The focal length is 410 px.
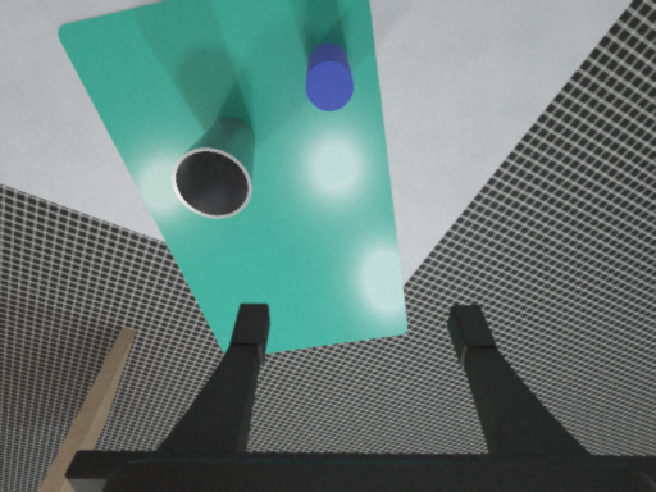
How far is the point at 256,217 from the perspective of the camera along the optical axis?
52.3 cm

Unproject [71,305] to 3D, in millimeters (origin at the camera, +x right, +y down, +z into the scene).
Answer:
(-1038, 241, 1672)

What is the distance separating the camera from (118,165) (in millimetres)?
480

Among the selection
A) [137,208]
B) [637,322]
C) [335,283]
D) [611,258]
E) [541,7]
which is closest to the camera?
[541,7]

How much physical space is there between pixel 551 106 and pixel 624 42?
225 mm

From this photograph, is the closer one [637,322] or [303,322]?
[303,322]

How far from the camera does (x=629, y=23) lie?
1097 millimetres

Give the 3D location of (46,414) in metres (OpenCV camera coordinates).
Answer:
(-1.441, 0.863, 2.121)

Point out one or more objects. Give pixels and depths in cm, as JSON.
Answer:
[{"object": "cup", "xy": [217, 173], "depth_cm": 44.0}, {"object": "cylinder", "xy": [328, 77], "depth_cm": 35.0}]

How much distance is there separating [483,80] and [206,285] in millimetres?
434

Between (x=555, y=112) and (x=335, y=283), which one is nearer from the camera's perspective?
(x=335, y=283)

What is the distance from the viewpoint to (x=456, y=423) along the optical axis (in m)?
2.225

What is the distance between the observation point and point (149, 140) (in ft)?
1.513

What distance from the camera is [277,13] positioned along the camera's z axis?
39.0 cm

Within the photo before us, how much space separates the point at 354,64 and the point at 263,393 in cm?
189.7

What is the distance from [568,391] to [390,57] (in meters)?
2.206

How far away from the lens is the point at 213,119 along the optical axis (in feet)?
1.472

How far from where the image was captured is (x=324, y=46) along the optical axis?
39.2 centimetres
